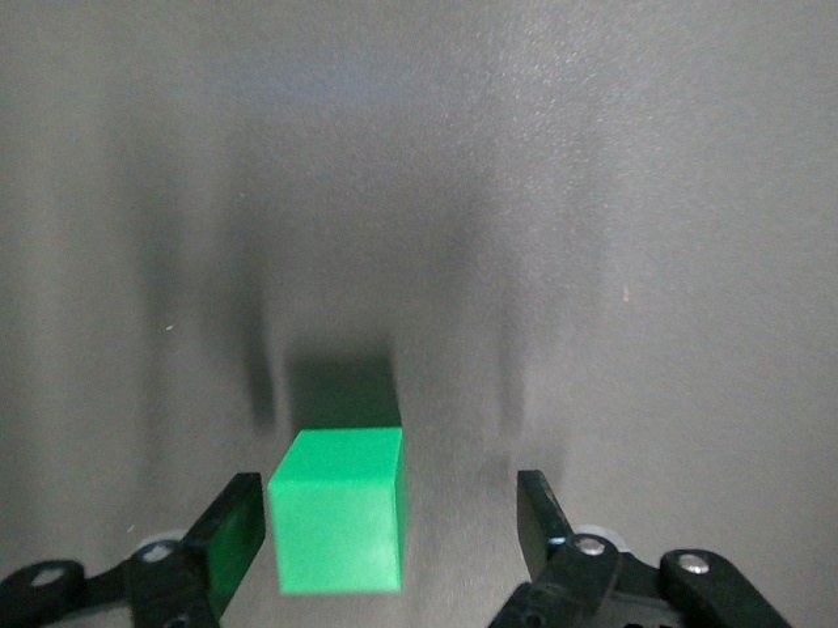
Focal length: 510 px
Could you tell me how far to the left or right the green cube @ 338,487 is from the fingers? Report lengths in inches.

From here, 0.5 in to the left.

